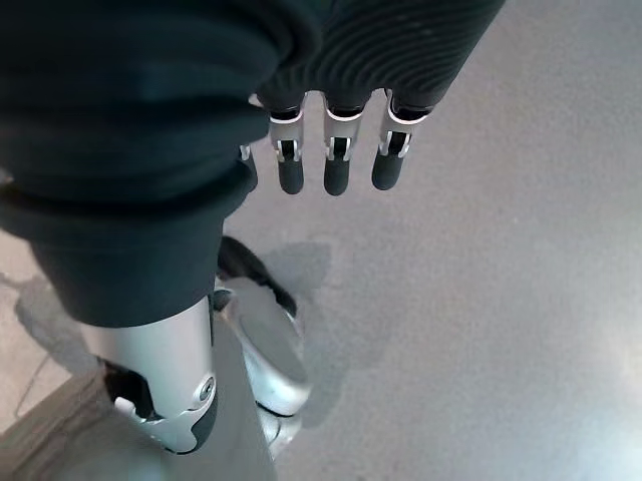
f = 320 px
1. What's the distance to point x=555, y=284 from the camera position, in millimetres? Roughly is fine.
561 millimetres
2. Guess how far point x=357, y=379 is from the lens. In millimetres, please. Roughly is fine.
547 millimetres
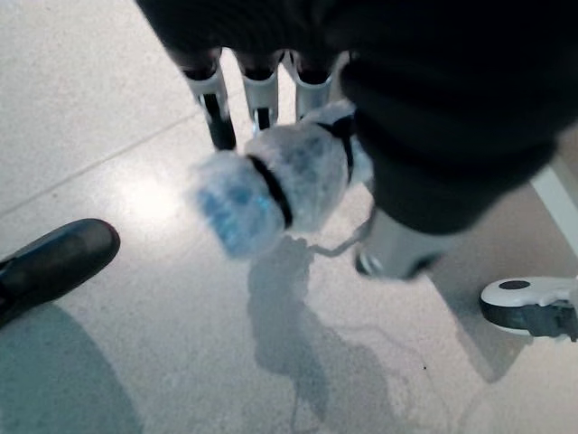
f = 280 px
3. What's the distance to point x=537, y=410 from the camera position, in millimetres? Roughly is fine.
502 millimetres
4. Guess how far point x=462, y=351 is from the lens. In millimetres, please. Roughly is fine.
482 millimetres
